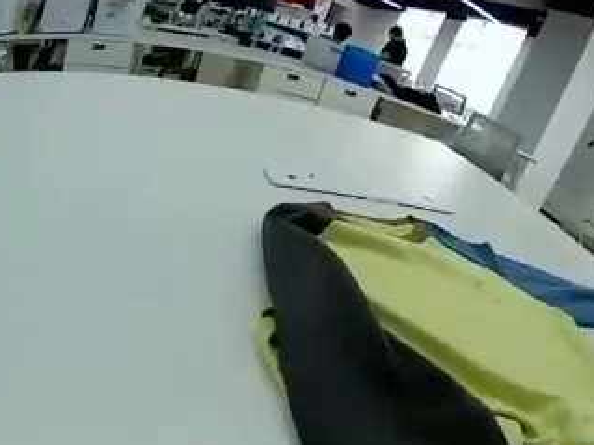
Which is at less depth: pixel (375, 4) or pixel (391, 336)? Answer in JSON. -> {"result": "pixel (391, 336)"}
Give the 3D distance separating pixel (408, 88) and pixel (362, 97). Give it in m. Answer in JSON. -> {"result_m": 0.51}
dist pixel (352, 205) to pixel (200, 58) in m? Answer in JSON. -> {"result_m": 4.59}
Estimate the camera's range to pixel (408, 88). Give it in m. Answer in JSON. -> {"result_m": 2.73}
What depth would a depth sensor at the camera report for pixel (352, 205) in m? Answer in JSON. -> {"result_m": 0.46}
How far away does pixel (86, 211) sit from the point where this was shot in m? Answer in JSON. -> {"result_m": 0.30}
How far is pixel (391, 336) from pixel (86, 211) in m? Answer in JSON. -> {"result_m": 0.27}
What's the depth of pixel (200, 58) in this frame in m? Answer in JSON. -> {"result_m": 4.39}
